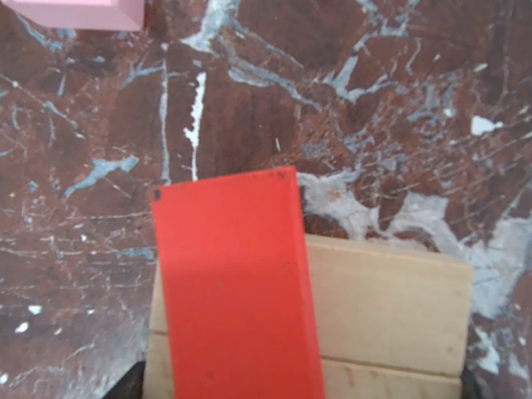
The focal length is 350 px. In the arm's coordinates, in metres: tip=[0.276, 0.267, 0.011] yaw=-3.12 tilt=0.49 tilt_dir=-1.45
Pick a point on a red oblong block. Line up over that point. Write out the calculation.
Red oblong block: at (230, 240)
Spot straight below the gripper: (289, 378)
Error right in the picture ≈ -0.011 m
Error up in the picture ≈ 0.038 m
Picture right, in the arm's axes = (cos(yaw), sin(yaw)) = (cos(-3.12), sin(-3.12)) = (-1.000, -0.022)
Picture up, in the arm's axes = (-sin(yaw), cos(yaw)) = (0.022, -1.000)
Move = error right * picture right + error up * picture up = -0.011 * (-1.000, -0.022) + 0.038 * (0.022, -1.000) = (0.012, -0.038) m
Target = tip + move = (0.276, 0.267) + (0.012, -0.038) = (0.288, 0.229) m
Length of the move = sqrt(0.012^2 + (-0.038)^2) = 0.040 m
Lined up before the move (within 0.02 m)? 0.040 >= 0.02, so no
